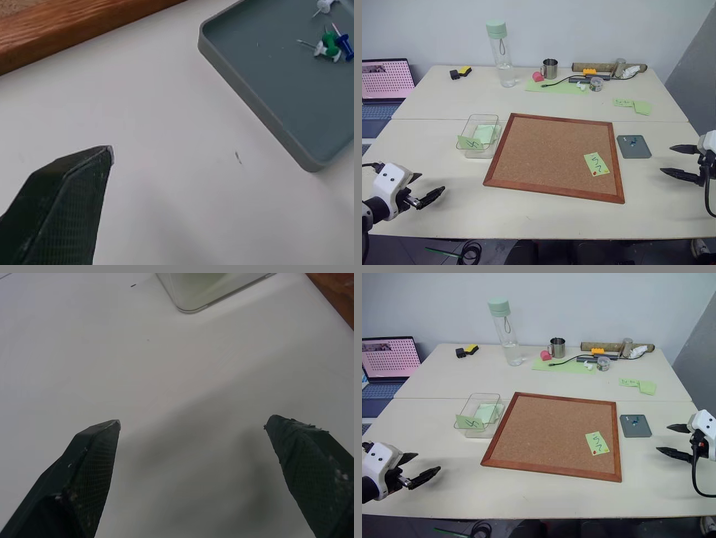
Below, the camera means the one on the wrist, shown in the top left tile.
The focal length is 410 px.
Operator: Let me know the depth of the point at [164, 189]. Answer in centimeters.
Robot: about 17.8cm
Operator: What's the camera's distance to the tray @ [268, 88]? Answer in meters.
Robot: about 0.197m
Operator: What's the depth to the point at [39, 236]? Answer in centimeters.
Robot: about 6.6cm
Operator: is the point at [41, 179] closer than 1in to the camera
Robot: no
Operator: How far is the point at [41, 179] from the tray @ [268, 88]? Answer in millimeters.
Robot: about 142mm
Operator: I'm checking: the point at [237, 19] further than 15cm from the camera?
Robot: yes
